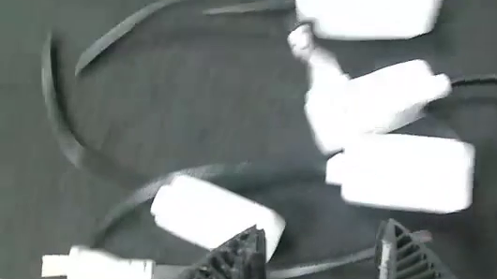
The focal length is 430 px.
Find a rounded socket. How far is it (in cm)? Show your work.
Location: (216, 212)
Edge pixels: (204, 248), (228, 190)
Size in the image = sqrt((228 - 204)**2 + (248 - 190)**2) = 63 px
Actual size ~ 2.7 cm
Distance from the camera = focal length * actual size / size in the image = 430 * 2.7 / 63 = 18.4 cm
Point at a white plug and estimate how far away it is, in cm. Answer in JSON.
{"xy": [94, 272], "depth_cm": 20.1}
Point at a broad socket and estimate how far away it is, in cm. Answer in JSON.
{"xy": [404, 172], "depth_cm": 17.3}
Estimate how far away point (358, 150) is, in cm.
17.8
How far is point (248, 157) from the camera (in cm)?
20.5
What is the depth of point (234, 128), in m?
0.208
